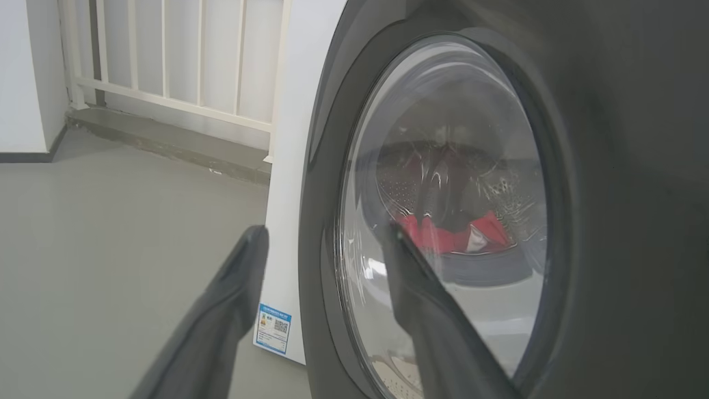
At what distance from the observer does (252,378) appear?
0.623m

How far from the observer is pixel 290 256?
1.826ft

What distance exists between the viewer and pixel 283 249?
22.08 inches

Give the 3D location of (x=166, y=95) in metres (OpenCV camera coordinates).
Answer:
(-0.752, -0.415, 1.249)

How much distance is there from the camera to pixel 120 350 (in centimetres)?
61.4

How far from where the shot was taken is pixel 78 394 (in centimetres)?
52.3

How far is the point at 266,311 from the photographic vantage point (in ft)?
2.058

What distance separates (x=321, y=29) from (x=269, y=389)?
2.007 feet

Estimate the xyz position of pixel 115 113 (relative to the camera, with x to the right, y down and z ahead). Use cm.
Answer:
(-106.1, -38.0, 136.0)

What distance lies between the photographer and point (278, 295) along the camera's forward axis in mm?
607

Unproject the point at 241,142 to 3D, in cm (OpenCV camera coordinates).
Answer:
(-47.2, -23.8, 134.8)

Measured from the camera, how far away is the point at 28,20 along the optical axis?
94.3 cm

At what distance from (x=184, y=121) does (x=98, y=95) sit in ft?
1.389

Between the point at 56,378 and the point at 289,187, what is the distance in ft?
1.772

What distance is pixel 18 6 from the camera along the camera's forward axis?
0.914 m
